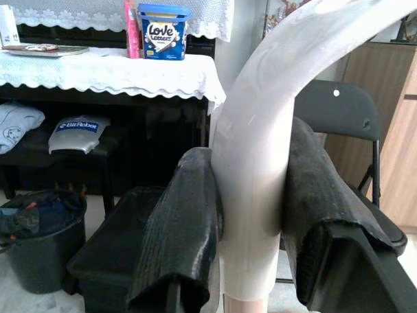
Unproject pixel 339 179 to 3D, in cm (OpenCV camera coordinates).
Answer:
(3.1, 0.5, 6.5)

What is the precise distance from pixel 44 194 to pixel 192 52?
760mm

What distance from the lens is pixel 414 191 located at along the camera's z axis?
1.159 m

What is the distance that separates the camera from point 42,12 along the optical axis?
1.065 m

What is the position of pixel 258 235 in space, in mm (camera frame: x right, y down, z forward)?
(14, 22, 80)

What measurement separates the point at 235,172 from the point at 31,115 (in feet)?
3.805

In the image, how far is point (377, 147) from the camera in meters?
0.876

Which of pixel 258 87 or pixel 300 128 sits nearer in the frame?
pixel 258 87

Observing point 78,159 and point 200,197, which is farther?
point 78,159

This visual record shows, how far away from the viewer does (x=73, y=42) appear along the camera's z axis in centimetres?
110.2

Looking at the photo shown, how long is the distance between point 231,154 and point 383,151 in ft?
4.015

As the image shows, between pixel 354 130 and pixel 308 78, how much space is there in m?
0.930

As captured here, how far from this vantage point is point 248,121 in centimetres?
6.4

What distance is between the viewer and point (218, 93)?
0.906 metres

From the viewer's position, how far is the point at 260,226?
0.077 m

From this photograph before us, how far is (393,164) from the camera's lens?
43.70 inches

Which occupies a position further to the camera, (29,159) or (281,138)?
(29,159)
